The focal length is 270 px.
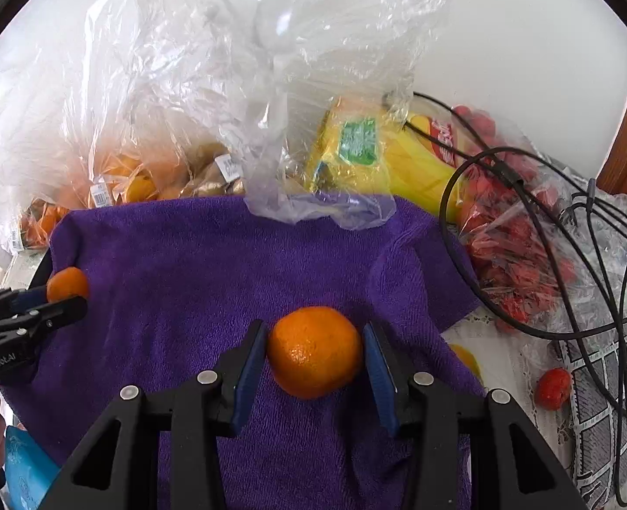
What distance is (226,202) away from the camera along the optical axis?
171mm

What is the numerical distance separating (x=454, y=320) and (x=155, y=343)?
18.0cm

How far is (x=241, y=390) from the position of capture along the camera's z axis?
73 millimetres

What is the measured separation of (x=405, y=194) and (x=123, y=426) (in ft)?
0.586

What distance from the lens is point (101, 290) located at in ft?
0.566

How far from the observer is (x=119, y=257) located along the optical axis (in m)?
0.191

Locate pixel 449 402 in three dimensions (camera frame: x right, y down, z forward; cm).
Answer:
(3.9, 4.2, 6.2)

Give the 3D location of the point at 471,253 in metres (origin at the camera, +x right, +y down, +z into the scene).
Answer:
(0.095, -0.001, 0.141)

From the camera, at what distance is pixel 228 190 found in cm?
17.7

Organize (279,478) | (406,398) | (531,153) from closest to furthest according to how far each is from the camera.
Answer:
(406,398) < (279,478) < (531,153)

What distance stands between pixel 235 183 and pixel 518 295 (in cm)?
19.6

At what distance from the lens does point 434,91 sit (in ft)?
0.695

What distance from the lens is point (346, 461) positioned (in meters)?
0.098

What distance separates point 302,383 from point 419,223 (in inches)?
3.93

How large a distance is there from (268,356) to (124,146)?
0.187 m

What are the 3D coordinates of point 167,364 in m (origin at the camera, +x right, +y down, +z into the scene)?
(-0.089, 0.066, 0.137)

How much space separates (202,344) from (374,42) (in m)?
0.181

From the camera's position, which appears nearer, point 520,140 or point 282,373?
point 282,373

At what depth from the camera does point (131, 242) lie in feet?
0.638

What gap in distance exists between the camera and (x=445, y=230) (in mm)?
137

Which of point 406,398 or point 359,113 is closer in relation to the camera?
point 406,398

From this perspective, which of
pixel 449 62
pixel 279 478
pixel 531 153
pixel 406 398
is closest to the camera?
pixel 406 398

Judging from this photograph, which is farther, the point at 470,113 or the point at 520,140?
the point at 470,113
